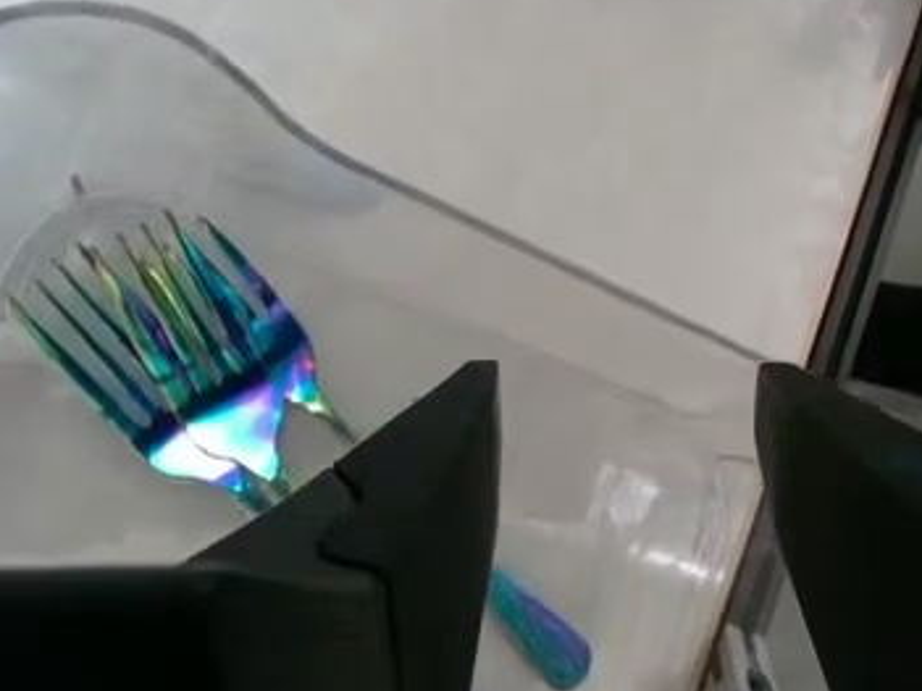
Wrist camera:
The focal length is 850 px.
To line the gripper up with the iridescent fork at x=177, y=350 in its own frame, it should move 12 centimetres left and 6 centimetres down.
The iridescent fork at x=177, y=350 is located 19 centimetres from the end effector's fingertips.
